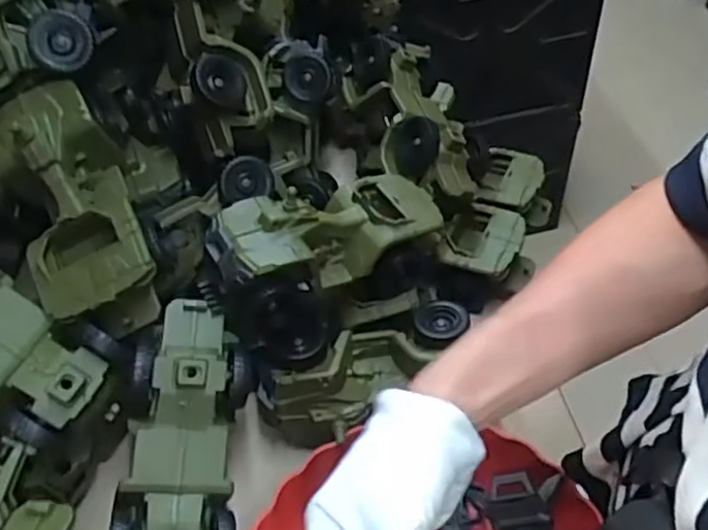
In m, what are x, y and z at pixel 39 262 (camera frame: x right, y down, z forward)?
(-0.206, -0.002, 0.460)

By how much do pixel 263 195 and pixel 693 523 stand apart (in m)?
0.37

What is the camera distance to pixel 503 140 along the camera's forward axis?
1.37 m

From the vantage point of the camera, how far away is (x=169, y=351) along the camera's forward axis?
19.31 inches

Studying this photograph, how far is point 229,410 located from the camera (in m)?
0.50

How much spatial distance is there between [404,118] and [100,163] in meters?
0.26

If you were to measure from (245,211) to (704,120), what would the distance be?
2134mm

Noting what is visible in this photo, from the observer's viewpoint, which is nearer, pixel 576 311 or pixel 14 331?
pixel 576 311

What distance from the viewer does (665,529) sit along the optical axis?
0.31 m

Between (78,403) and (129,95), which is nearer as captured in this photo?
(78,403)

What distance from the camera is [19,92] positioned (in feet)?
1.66

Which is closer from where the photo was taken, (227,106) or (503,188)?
(227,106)

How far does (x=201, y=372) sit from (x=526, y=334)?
0.23 m

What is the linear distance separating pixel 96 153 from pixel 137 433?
20.4cm

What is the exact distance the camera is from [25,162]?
481 millimetres

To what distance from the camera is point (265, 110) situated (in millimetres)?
567

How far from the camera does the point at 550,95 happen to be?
1.30 m

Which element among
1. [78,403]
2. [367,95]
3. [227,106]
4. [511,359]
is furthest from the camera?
[367,95]

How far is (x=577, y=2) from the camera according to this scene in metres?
1.15

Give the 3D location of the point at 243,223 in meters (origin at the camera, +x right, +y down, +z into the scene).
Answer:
(-0.080, -0.030, 0.499)

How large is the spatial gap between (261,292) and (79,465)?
186 millimetres

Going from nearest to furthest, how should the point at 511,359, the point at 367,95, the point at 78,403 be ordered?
the point at 511,359, the point at 78,403, the point at 367,95

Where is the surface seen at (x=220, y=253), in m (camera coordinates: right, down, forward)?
(-0.093, -0.008, 0.481)
